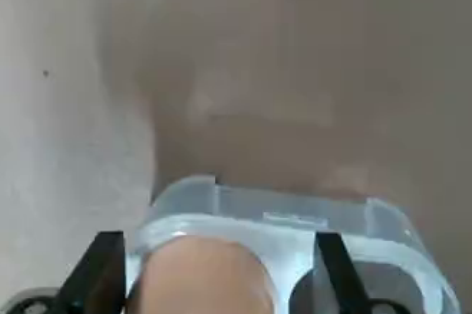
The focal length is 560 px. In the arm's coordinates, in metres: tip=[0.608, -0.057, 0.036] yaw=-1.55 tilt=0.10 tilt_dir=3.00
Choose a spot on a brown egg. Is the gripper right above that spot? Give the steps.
Brown egg: pixel (201, 306)
Spot straight below the gripper: (222, 257)
Gap right in the picture: about -0.003 m
Gap up in the picture: about 0.000 m
Picture right, in the arm's axes = (cos(yaw), sin(yaw)) = (cos(-1.55), sin(-1.55)) = (0.021, -1.000)
Picture up, in the arm's axes = (-sin(yaw), cos(yaw)) = (1.000, 0.021)
Move = gap right * picture right + gap up * picture up = -0.003 * (0.021, -1.000) + 0.000 * (1.000, 0.021) = (0.000, 0.003) m
Target = tip + move = (0.608, -0.057) + (0.000, 0.003) = (0.608, -0.054) m
Distance to move = sqrt(0.000^2 + 0.003^2) = 0.003 m
Lined up (within 0.02 m)? 0.003 < 0.02, so yes
